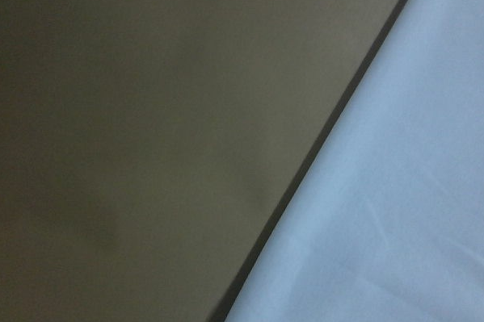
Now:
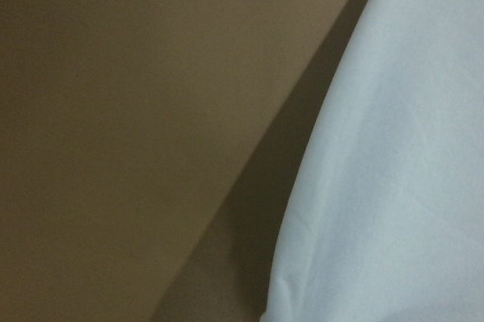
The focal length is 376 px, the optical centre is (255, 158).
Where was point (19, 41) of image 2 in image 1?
out of view
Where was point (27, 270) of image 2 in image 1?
out of view
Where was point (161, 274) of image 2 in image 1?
out of view
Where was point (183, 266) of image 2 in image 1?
out of view
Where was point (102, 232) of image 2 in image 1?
out of view
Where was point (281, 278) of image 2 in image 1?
out of view
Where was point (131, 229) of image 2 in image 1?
out of view
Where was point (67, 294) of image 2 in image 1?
out of view
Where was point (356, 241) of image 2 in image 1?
out of view
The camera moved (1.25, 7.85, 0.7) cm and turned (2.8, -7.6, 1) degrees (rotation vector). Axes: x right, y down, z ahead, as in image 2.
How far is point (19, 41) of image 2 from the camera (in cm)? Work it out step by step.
In image 1: out of view, so can't triangulate
Estimated depth: about 18.6 cm
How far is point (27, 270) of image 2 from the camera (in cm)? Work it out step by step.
In image 1: out of view, so can't triangulate
Estimated depth: about 18.5 cm
